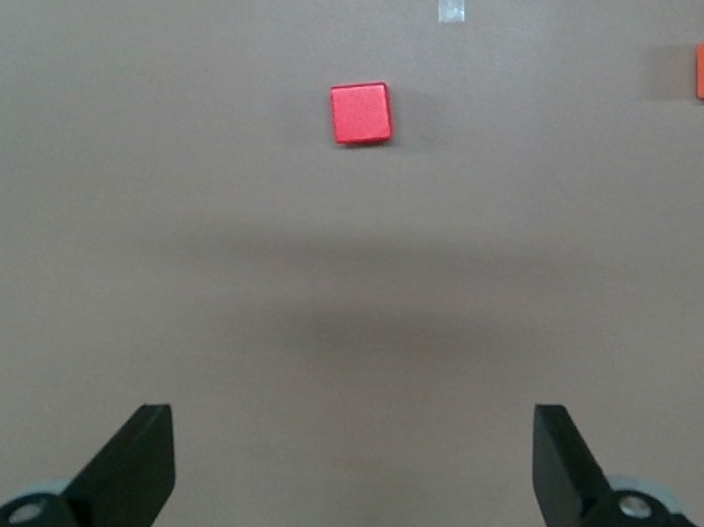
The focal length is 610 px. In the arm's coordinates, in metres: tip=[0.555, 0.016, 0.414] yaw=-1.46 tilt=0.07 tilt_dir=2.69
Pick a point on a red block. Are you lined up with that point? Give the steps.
Red block: at (362, 111)
Where the gripper would land: (398, 189)
Offset right in the picture ≈ -0.029 m
Offset up in the picture ≈ 0.075 m
Picture right, in the arm's axes = (cos(yaw), sin(yaw)) = (cos(-1.46), sin(-1.46)) = (0.111, -0.994)
Picture up, in the arm's axes = (-sin(yaw), cos(yaw)) = (0.994, 0.111)
Move = offset right · picture right + offset up · picture up = -0.029 · (0.111, -0.994) + 0.075 · (0.994, 0.111) = (0.071, 0.037) m
Target = tip + move = (0.555, 0.016) + (0.071, 0.037) = (0.626, 0.053) m
Length of the move = √(0.071² + 0.037²) = 0.080 m
Lined up (within 0.02 m)? 0.080 ≥ 0.02, so no
